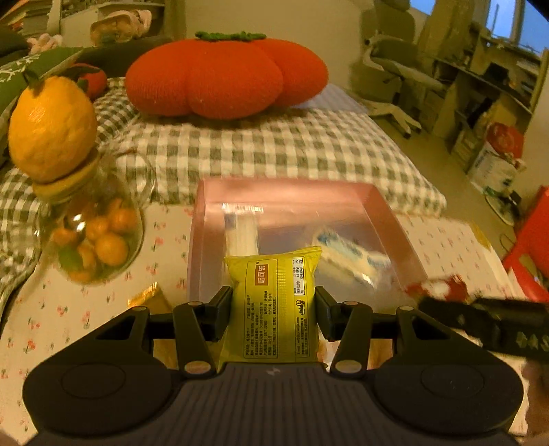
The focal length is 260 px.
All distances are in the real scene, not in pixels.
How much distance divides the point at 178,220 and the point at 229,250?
0.10m

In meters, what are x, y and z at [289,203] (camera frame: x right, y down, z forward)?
(0.025, -0.043, 0.368)

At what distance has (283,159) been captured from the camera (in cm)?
35.4

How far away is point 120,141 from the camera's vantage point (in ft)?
1.07

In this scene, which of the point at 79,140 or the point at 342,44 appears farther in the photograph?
the point at 342,44

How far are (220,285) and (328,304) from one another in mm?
172

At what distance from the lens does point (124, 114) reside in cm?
46.3

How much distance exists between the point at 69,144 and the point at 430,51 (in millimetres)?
2514

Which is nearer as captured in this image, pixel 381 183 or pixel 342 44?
pixel 381 183

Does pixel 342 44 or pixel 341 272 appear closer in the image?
pixel 341 272

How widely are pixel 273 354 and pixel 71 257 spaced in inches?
9.52

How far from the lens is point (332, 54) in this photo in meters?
1.72

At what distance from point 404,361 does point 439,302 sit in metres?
0.10

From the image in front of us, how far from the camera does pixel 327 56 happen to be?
1740mm

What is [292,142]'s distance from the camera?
0.37 meters

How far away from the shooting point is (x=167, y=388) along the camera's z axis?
48 millimetres

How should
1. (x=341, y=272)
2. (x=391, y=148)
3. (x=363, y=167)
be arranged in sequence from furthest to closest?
(x=391, y=148) > (x=363, y=167) > (x=341, y=272)

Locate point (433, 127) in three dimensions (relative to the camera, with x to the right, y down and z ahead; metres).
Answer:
(1.423, -0.928, 1.781)

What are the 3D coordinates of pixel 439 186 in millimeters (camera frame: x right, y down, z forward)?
(969, -272, 1232)

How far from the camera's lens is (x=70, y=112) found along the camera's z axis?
0.474ft

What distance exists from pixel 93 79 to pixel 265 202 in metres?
0.57

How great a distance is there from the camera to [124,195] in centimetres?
26.6

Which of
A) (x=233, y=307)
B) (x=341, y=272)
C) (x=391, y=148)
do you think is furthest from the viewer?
(x=391, y=148)
